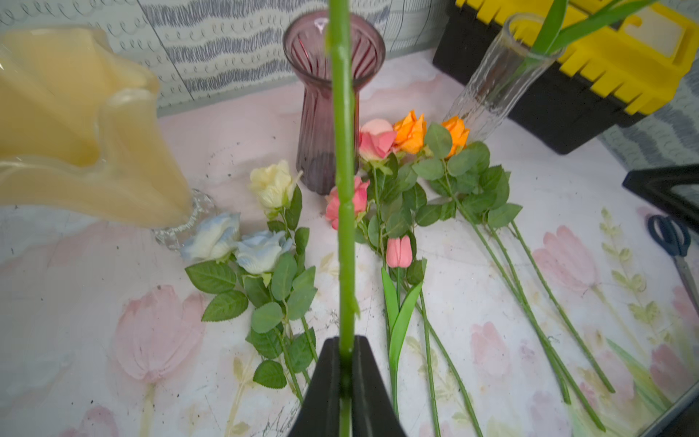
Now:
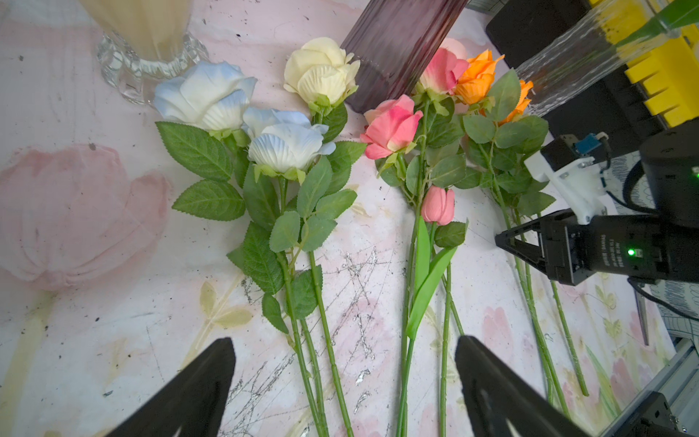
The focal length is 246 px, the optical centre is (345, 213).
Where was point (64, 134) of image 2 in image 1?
[144, 285]
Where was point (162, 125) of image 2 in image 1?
[189, 269]
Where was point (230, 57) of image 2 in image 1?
[226, 192]
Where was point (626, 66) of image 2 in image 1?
[557, 63]
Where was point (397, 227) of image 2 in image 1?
[372, 276]
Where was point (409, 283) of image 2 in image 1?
[387, 322]
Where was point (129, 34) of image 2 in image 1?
[161, 226]
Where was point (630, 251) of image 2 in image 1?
moved
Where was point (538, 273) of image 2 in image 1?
[529, 277]
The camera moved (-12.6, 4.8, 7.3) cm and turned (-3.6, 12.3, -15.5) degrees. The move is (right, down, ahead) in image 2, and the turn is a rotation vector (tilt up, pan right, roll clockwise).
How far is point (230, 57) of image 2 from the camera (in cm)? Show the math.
Same point in image 1: (226, 192)
Lens distortion: small, but non-square pixels can throw off triangulation
Depth by eye ~ 27.3 cm
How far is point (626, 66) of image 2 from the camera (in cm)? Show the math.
Same point in image 1: (557, 63)
Lens distortion: small, but non-square pixels can throw off triangulation
Depth by eye ~ 36.9 cm
